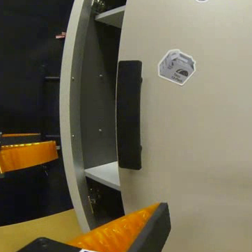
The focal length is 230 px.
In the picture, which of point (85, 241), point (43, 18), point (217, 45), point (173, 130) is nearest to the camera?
point (85, 241)

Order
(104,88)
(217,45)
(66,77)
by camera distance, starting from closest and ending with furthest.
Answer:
(217,45), (66,77), (104,88)

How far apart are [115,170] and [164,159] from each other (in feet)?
1.120

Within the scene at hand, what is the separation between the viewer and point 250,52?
0.193m

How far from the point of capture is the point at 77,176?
56.1 centimetres

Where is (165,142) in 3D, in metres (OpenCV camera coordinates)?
(0.046, 0.023, 0.259)

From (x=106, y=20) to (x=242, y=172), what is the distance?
530 millimetres

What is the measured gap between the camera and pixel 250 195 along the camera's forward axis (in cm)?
22.1

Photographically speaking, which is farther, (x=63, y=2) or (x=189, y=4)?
(x=63, y=2)

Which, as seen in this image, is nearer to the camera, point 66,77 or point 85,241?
point 85,241

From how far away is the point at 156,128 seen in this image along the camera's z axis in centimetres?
26.0

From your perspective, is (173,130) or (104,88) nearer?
(173,130)

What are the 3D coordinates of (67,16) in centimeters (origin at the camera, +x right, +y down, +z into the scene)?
(-43.8, -72.7, 121.6)

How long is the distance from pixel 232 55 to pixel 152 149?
156mm

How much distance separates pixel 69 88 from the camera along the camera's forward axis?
1.695ft

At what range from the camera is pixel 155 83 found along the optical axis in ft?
0.820

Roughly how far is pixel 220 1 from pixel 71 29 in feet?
1.292

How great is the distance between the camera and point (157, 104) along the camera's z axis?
254 millimetres

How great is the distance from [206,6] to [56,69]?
3.860ft

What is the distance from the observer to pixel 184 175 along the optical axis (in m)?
0.256

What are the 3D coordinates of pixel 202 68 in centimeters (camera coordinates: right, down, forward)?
(8.1, -7.1, 22.2)

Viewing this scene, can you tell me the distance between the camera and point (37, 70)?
1.162m

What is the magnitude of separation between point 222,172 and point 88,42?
47.6 centimetres
